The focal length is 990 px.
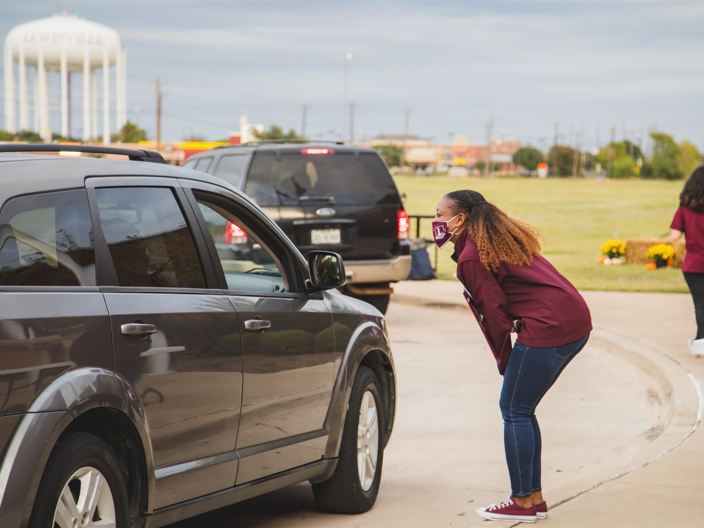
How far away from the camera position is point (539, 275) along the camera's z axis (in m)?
5.07

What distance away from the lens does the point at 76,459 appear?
340cm

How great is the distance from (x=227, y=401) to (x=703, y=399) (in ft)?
18.0

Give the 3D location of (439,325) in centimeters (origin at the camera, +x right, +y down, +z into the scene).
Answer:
(128, 89, 1444)

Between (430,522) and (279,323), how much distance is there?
151cm

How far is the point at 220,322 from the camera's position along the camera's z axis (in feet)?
14.3

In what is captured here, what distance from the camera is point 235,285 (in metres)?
4.95

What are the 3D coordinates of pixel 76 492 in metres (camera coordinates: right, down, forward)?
(-0.96, 0.80, 3.47)

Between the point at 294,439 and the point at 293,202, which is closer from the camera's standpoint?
the point at 294,439

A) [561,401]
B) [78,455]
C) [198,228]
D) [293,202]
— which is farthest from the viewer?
[293,202]

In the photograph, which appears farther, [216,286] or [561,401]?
[561,401]

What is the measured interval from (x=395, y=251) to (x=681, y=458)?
6530mm

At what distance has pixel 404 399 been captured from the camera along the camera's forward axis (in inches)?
366

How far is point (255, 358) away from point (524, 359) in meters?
1.42

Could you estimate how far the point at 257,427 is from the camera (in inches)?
182

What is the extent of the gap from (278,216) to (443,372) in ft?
9.50

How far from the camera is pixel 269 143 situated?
41.2ft

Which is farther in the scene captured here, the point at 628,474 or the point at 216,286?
the point at 628,474

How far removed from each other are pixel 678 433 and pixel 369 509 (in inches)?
113

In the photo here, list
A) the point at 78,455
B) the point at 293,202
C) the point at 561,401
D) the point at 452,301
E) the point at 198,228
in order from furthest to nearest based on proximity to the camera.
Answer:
the point at 452,301 > the point at 293,202 > the point at 561,401 > the point at 198,228 > the point at 78,455

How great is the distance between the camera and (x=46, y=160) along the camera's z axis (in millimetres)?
3829

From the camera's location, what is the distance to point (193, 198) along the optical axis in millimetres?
4577

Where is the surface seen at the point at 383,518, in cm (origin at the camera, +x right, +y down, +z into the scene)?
(18, 143, 555)
